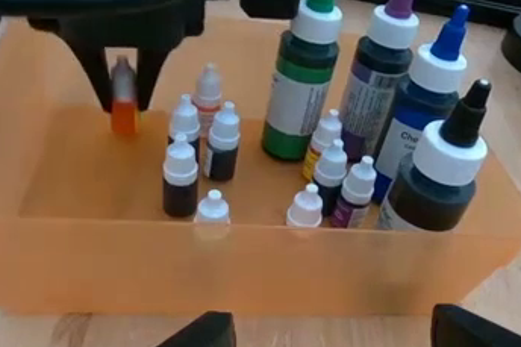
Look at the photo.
### To be at the tiny orange bottle located at (123, 114), must the orange translucent bin located at (31, 252) go farther from the camera or closer to it?
farther

### Does a move to the right take the gripper away from the tiny orange bottle located at (123, 114)? (yes/no)
yes

### Right or left — which way should the gripper go to line up with the orange translucent bin located at (31, 252)?
left

